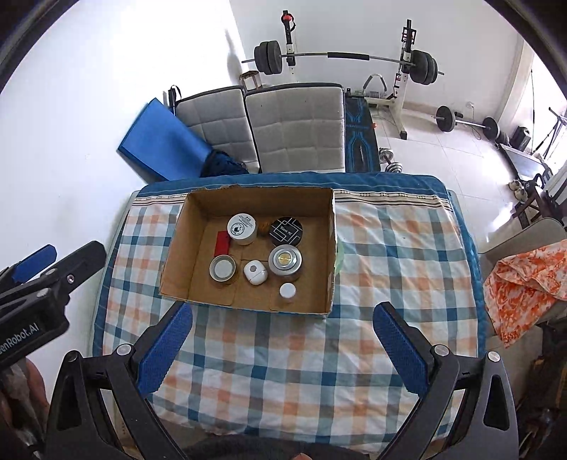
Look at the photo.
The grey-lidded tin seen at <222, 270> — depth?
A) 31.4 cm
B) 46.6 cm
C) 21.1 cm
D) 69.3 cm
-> B
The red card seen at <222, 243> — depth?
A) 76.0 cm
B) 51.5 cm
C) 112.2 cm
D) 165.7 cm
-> B
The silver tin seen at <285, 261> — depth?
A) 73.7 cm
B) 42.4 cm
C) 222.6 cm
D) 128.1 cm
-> B
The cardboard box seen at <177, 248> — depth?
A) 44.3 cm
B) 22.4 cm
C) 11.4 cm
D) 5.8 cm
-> A
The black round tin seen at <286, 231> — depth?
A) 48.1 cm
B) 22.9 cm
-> A
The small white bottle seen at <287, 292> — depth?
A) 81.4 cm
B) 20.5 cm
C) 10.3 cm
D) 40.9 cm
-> D
